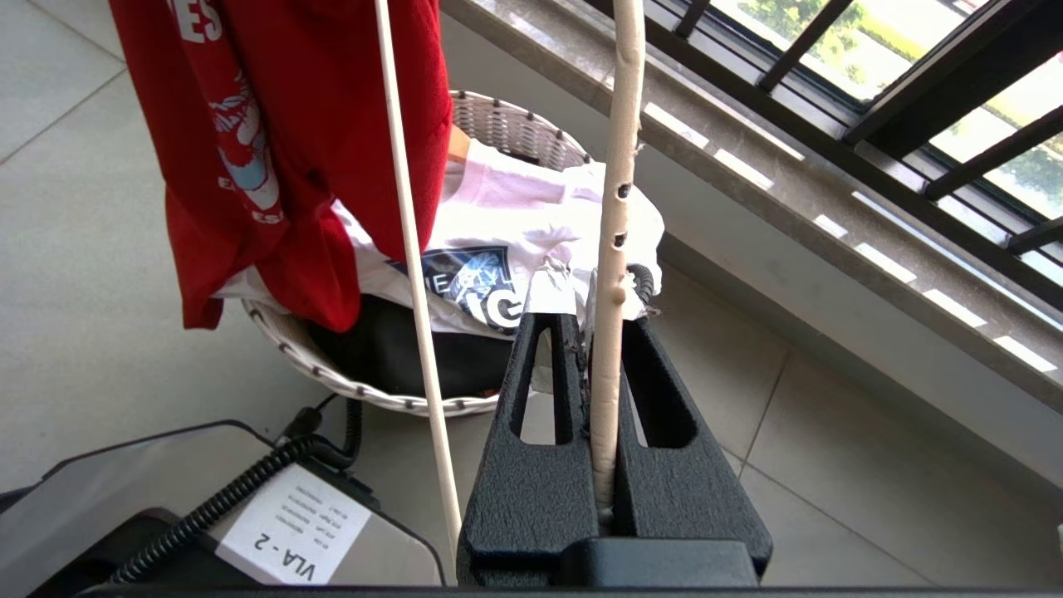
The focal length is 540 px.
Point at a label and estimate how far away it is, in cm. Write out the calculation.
Position in the image: (296, 528)
Edge pixels: (248, 503), (339, 562)
Apparent span = sqrt((339 - 248)**2 + (562 - 503)**2) = 108 px
Physical span ~ 10.1 cm
Distance from the camera = focal length * physical span / apparent span = 540 * 10.1 / 108 = 50.5 cm
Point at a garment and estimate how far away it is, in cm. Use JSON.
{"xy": [518, 214], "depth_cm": 54.9}
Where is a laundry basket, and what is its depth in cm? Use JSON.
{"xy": [503, 125], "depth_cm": 61.3}
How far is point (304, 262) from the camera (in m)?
0.469
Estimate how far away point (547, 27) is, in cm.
73.3
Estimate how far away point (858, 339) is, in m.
0.876
